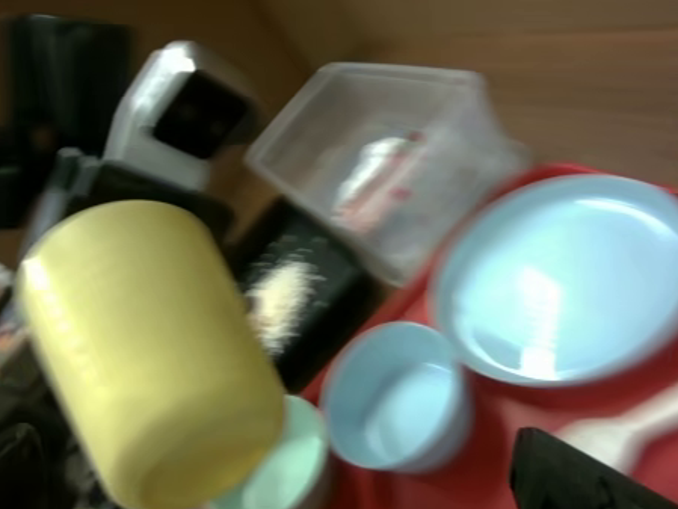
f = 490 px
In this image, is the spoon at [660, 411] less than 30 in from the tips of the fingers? Yes
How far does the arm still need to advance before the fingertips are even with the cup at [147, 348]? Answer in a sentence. In the gripper's forward direction, the gap from the tips to the cup at [147, 348] measures 4.3 cm.
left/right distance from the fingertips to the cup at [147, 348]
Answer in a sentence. The side offset from the fingertips to the cup at [147, 348] works out to 3.6 cm to the left.
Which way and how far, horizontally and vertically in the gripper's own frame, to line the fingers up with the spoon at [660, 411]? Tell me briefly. Move 21.5 cm to the right and 11.5 cm down.
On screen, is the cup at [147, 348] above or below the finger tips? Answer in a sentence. The cup at [147, 348] appears above the finger tips in the image.
